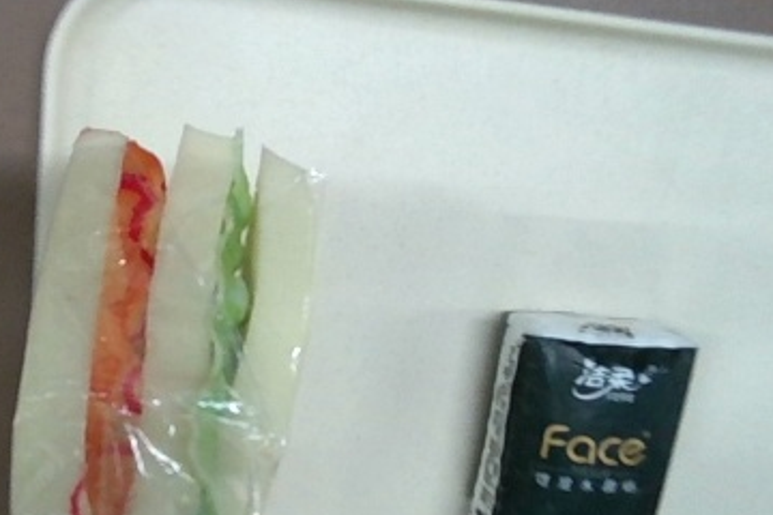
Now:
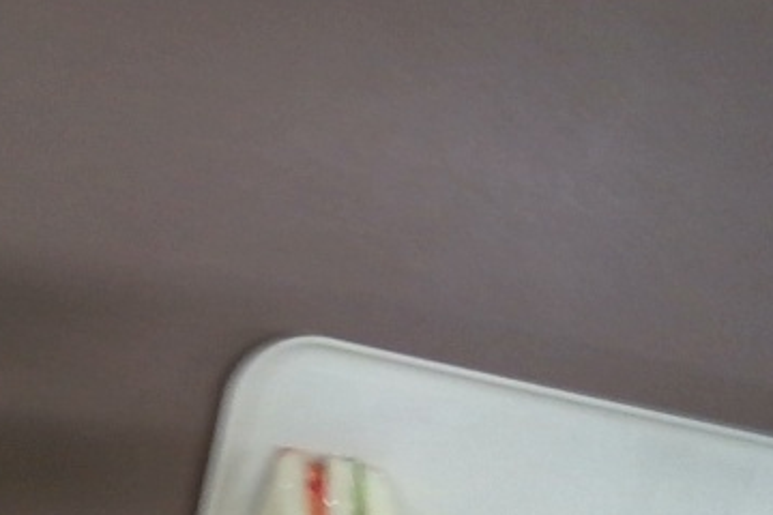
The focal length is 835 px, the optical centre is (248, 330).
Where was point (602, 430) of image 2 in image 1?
[599, 70]
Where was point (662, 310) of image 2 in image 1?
out of view
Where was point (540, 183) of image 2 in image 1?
out of view
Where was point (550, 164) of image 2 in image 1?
out of view
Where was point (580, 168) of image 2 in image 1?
out of view
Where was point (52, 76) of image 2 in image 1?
out of view
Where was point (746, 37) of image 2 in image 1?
out of view
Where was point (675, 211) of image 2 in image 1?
out of view
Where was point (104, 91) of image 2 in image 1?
out of view
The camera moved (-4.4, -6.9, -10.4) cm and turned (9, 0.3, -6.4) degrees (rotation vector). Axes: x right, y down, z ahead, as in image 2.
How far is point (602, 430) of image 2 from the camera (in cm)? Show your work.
Same point in image 1: (599, 70)
Lens distortion: small
Without the rotation = (599, 70) rotated by (-9, -0.3, 6.4) degrees = (602, 247)
Shift in y = 247 − 430 = -183 px
Pixels from centre = 247 − 330 = -83 px
Depth = (focal length × move down − pixels from centre × move ahead) / shift = (835 × (-6.9) − (-83) × (-10.4)) / (-183) = (-5761.5 − 863.2) / (-183) = -6624.7 / (-183) = 36.2 cm
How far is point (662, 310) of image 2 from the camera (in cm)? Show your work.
Same point in image 1: out of view, so can't triangulate
Depth ≈ 35.7 cm
